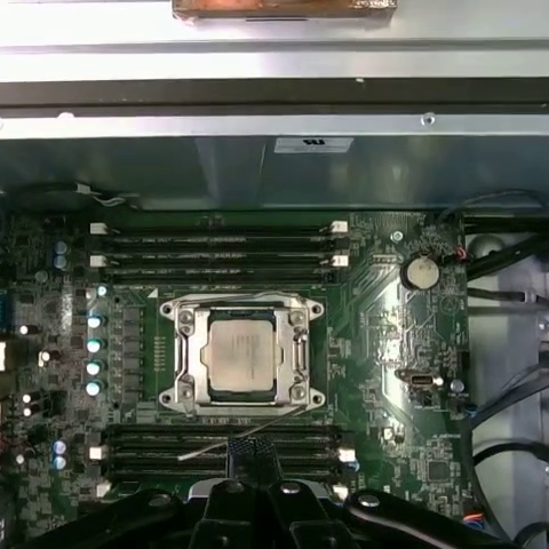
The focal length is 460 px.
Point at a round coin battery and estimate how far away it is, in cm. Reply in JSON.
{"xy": [421, 272], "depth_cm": 28.1}
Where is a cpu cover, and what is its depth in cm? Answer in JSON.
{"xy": [294, 355], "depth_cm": 27.8}
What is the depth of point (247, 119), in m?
0.142
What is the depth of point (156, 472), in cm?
27.8
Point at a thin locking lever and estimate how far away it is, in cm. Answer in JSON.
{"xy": [216, 446], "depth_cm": 27.8}
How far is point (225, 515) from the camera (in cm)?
9.5
